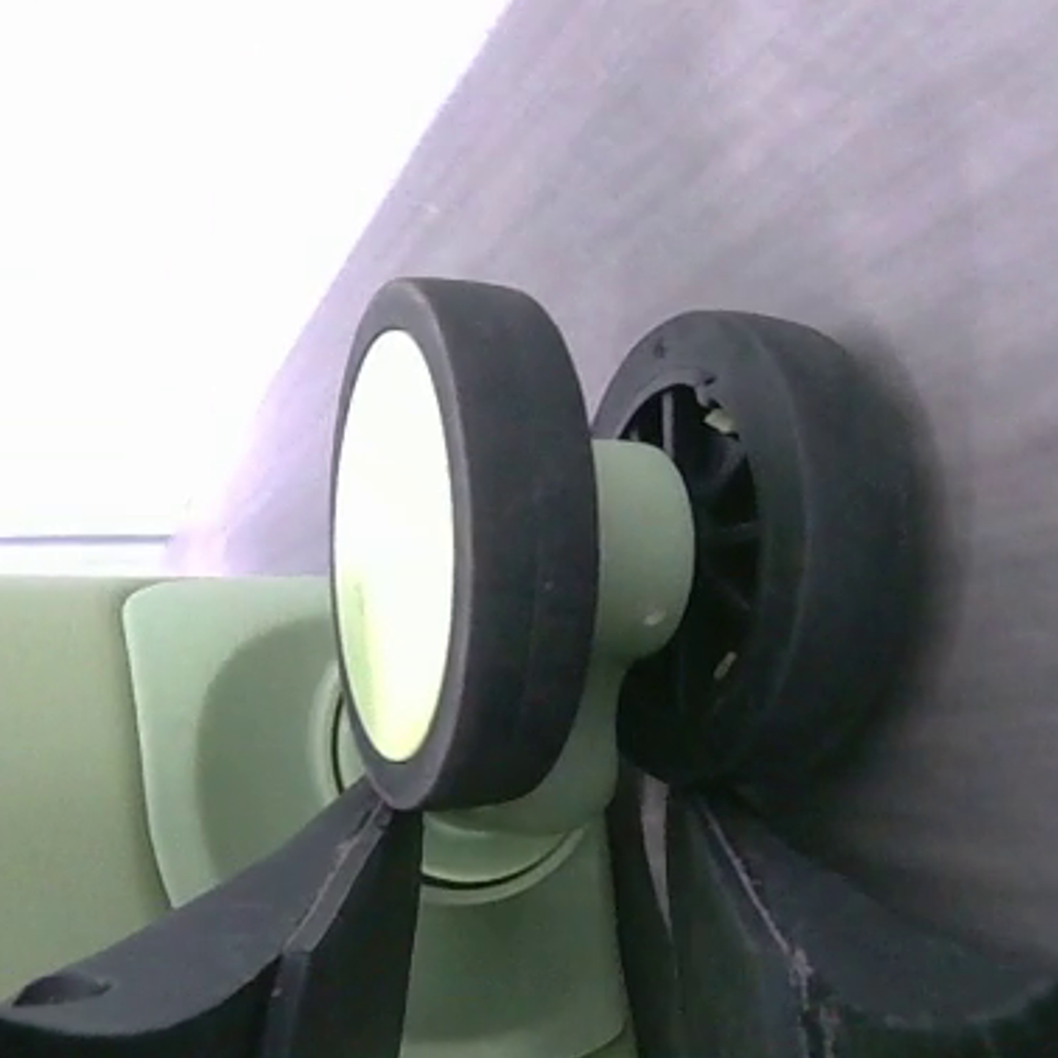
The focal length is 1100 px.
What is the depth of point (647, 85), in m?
0.158
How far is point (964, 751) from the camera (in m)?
0.110
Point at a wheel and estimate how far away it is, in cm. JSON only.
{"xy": [474, 538], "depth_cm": 9.9}
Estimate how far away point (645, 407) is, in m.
0.131
